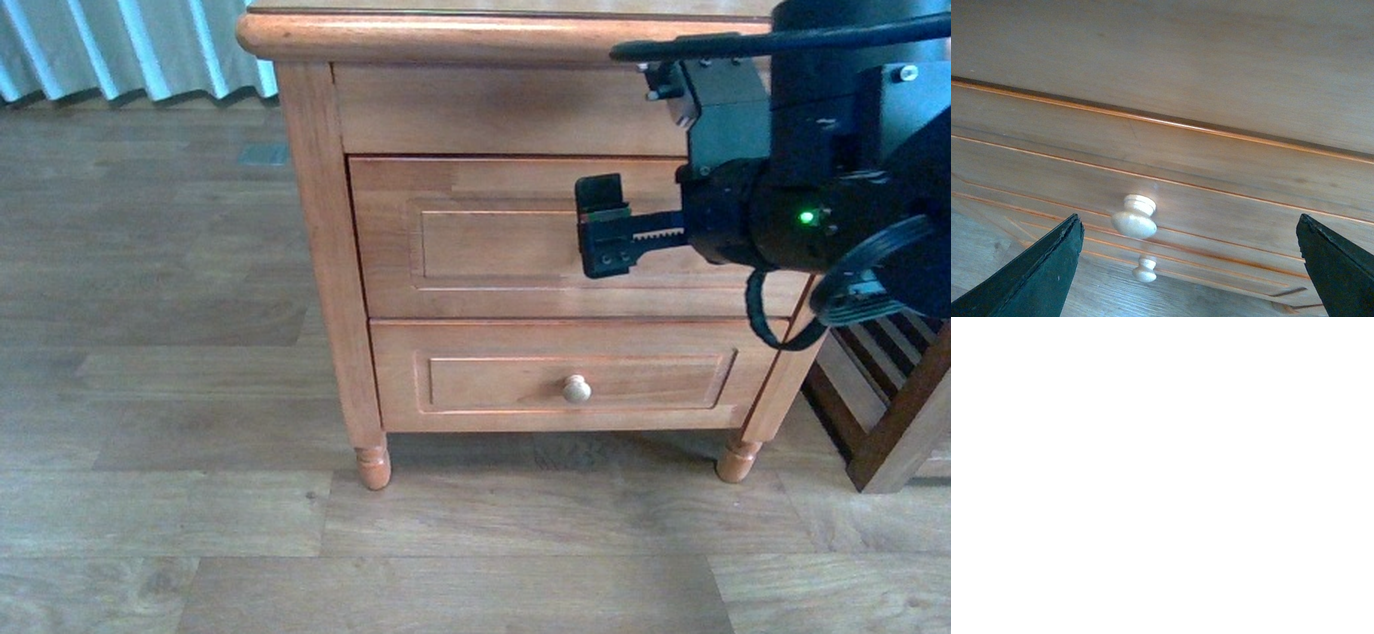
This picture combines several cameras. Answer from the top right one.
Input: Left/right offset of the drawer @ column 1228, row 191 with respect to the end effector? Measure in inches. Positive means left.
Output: -0.8
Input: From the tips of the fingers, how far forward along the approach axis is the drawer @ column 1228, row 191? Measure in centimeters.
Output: 1.9
